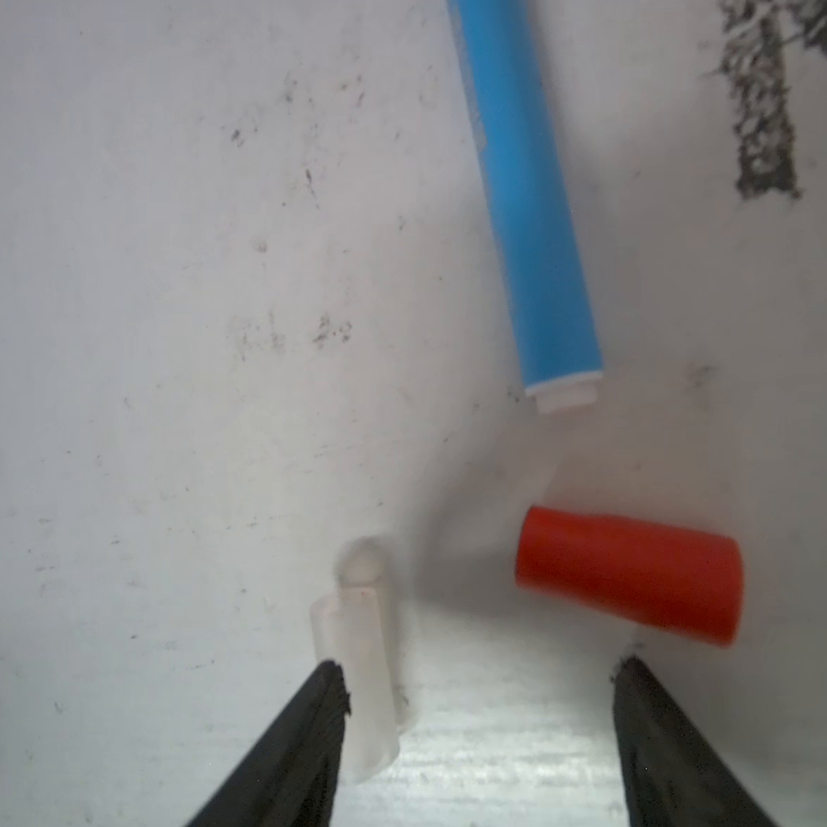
[INFO] Tool tip up/down in camera frame to the blue pen at [528, 218]: Up
[INFO] fingertip distance (the whitish cap at [365, 656]): 3 centimeters
[INFO] forward reach from the jaw tips to the blue pen at [528, 218]: 3 centimeters
[INFO] range to the red cap at [630, 576] from gripper tips: 4 centimeters
[INFO] the blue pen at [528, 218] lateral offset from jaws: 1 centimeter to the right
